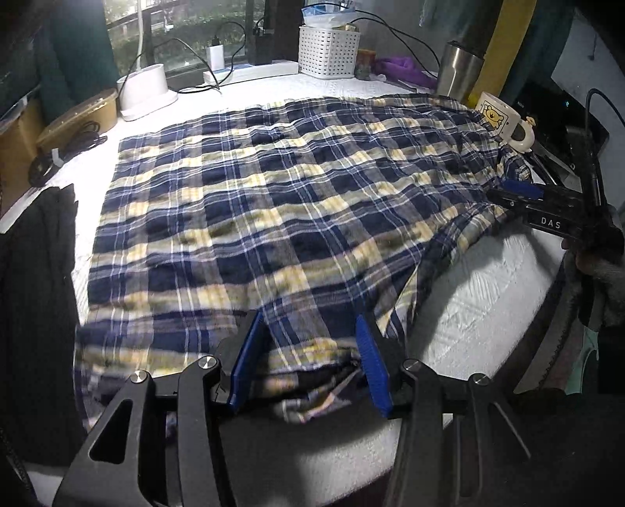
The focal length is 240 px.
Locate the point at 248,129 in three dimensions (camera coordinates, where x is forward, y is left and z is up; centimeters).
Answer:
(21.2, 6.3, 13.1)

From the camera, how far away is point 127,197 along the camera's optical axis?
0.155 metres

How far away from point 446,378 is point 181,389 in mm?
93

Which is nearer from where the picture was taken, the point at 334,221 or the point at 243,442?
the point at 243,442

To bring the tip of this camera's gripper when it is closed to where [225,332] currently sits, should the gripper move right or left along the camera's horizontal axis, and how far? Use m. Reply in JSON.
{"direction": "left", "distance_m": 0.041}

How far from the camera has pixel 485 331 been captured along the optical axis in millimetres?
138

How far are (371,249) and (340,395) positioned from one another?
0.082 m

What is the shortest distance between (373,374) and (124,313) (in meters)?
0.134

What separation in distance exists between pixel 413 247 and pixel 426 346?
0.063 meters

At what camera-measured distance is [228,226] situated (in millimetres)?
145

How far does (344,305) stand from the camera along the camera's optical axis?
0.122 metres

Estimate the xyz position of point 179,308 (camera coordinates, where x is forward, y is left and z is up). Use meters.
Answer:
(0.113, 0.070, -0.027)

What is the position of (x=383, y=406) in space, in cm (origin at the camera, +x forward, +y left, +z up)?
(6.6, -2.4, -4.9)

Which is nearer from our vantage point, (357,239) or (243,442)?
(243,442)

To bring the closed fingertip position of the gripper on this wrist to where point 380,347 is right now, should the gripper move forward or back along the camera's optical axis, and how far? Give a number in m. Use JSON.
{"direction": "back", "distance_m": 0.042}

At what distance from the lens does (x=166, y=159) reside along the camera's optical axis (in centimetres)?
18.2

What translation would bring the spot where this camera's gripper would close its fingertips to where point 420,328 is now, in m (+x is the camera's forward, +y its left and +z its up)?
(0.007, -0.070, -0.010)

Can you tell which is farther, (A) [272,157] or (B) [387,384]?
(A) [272,157]

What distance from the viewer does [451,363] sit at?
0.411 ft

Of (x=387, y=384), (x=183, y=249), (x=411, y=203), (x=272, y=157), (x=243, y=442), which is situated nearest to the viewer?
(x=387, y=384)

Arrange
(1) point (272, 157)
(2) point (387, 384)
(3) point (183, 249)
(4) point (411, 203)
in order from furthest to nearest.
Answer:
(1) point (272, 157)
(4) point (411, 203)
(3) point (183, 249)
(2) point (387, 384)

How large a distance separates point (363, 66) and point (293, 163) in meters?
0.410

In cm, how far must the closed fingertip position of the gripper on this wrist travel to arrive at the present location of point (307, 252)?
3.8

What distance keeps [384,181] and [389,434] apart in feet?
0.579

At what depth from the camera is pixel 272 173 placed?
176 millimetres

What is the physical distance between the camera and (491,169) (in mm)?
228

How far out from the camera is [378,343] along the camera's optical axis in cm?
9.1
